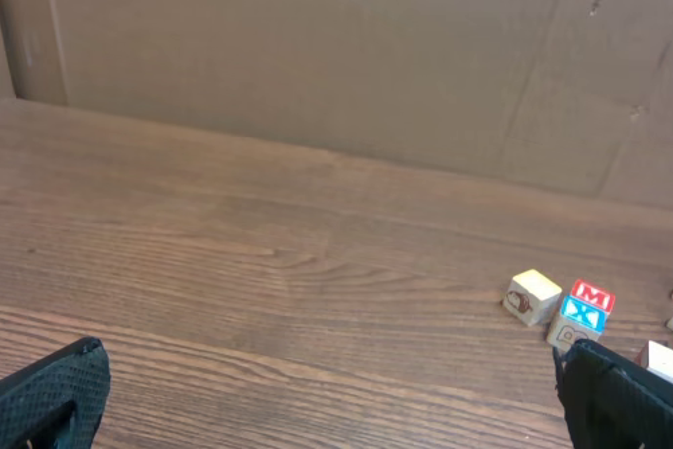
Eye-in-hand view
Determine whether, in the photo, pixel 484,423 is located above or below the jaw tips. Pixel 484,423 appears below the jaw tips in the photo.
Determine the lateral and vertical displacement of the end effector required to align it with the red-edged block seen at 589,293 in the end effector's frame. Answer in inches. Move 8 inches right and 6 inches down.
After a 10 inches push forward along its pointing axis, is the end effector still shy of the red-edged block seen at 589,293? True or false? false
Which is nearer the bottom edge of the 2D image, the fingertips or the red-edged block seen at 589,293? The fingertips are nearer the bottom of the 2D image than the red-edged block seen at 589,293.
